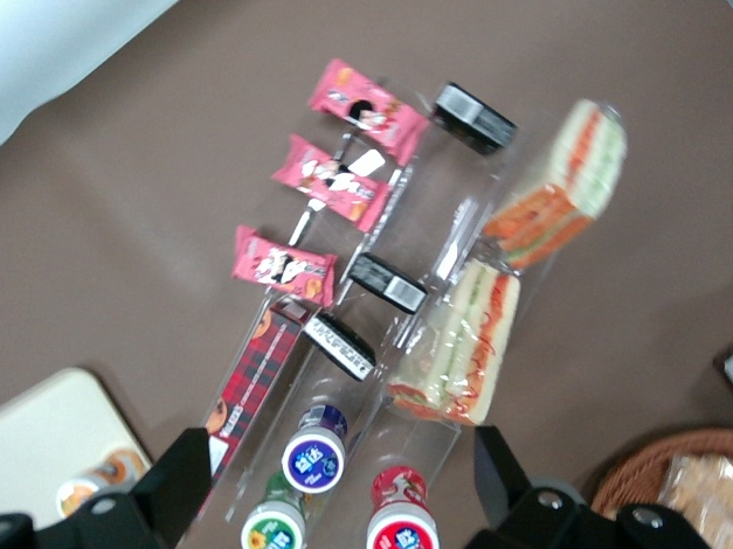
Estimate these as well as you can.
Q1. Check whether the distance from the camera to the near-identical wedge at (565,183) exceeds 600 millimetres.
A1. no

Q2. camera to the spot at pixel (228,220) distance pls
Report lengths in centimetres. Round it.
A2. 55 centimetres

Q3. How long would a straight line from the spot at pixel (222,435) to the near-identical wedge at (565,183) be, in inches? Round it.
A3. 15 inches

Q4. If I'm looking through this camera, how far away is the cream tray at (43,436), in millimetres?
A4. 576 millimetres

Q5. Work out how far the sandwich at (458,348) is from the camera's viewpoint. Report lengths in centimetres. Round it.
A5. 33 centimetres

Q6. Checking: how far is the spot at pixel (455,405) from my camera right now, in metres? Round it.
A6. 0.32 metres

